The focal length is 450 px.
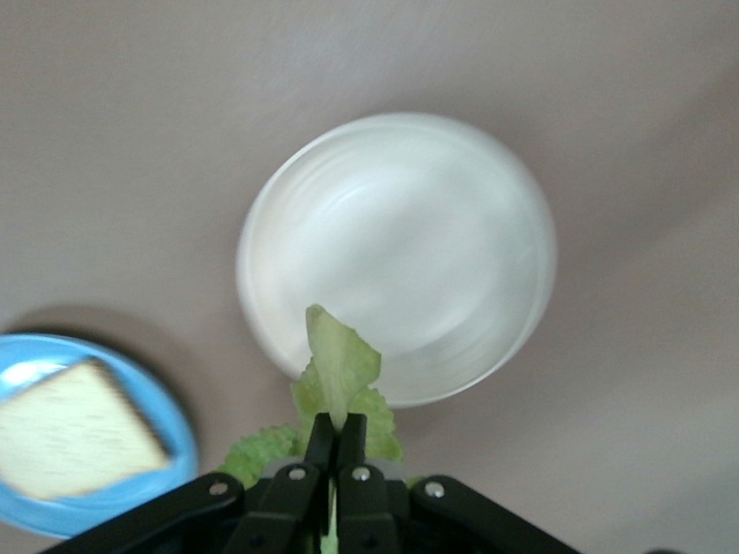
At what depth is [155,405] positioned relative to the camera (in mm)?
345

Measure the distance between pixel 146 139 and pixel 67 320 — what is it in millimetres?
153

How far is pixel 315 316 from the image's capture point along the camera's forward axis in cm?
17.7

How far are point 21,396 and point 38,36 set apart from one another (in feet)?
0.811

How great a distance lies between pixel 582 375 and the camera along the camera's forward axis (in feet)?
1.143

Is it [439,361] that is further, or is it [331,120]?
[439,361]

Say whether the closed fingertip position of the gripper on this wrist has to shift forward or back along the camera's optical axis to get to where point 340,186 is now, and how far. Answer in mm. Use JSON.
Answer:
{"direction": "forward", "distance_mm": 124}

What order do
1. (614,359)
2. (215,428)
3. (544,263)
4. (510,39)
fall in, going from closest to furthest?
(510,39)
(544,263)
(614,359)
(215,428)

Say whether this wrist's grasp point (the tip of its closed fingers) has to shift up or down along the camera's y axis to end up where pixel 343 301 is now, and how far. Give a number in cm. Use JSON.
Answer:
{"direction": "up", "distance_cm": 4.3}

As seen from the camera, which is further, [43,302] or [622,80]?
[43,302]

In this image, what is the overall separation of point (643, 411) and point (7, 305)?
49.7 centimetres

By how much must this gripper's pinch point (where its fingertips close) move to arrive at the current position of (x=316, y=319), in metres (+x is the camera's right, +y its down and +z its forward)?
(-0.011, -0.044, 0.013)

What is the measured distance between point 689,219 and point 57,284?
0.444 metres

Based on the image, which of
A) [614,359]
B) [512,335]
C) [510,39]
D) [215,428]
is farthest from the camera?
[215,428]

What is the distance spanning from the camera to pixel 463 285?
316 mm

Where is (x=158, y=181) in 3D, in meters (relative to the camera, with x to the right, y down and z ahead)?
(-0.140, -0.064, 0.291)

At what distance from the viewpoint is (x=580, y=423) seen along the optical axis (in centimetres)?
36.6

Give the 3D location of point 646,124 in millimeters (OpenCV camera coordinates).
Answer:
(172, -97, 278)

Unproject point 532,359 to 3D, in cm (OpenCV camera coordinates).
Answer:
(12.4, 6.2, 34.3)

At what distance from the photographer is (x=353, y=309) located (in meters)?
0.323

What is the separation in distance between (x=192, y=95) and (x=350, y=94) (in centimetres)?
9.7

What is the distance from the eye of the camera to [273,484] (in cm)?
11.4

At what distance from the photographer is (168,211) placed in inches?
11.76

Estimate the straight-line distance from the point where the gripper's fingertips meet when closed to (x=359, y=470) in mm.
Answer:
47

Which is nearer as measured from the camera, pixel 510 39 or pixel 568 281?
pixel 510 39

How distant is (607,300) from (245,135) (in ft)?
0.908

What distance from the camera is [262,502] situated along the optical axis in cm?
10.6
